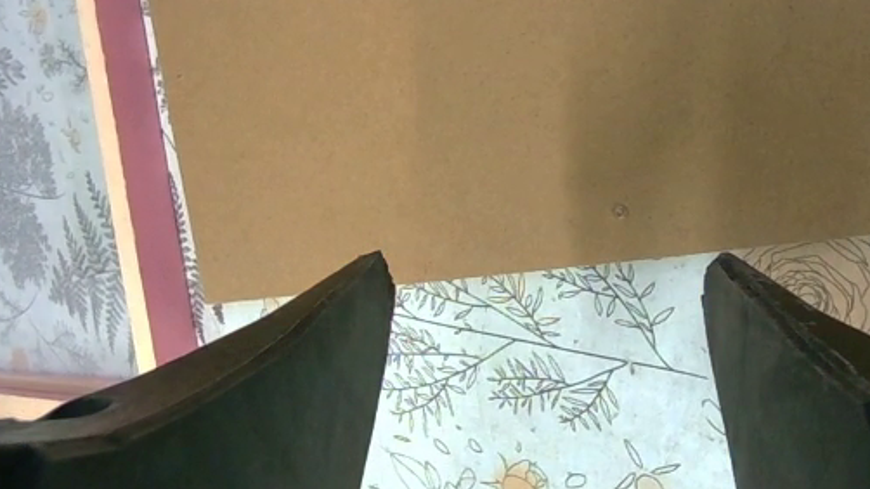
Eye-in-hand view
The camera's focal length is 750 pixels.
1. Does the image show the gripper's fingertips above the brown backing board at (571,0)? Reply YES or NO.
NO
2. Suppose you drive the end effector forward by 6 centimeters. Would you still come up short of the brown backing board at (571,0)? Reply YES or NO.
YES
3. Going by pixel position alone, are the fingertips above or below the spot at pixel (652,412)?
above
